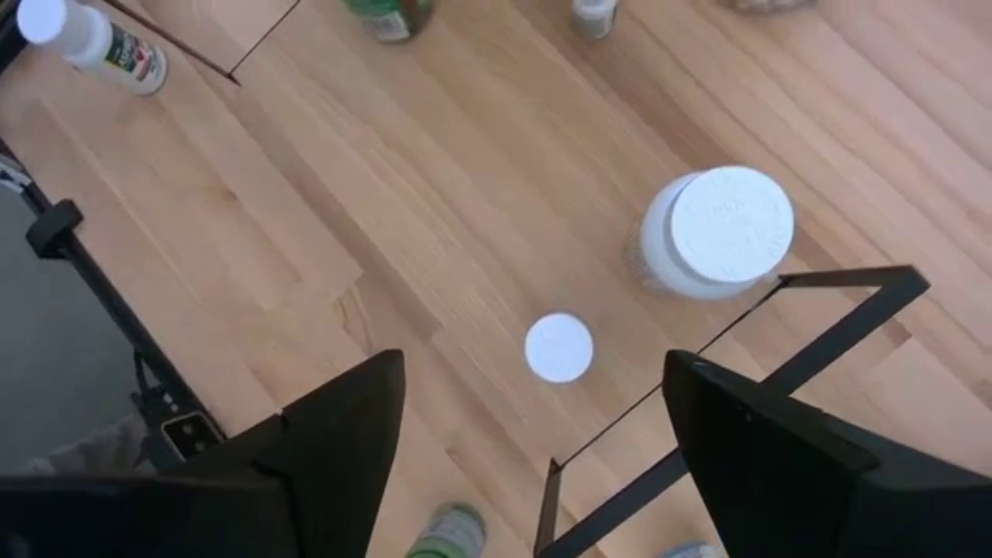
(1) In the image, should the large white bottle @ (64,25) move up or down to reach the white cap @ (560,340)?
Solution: Down
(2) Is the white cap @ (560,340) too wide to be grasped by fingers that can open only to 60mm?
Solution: No
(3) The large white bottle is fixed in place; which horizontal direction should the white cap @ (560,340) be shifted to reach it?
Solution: Left
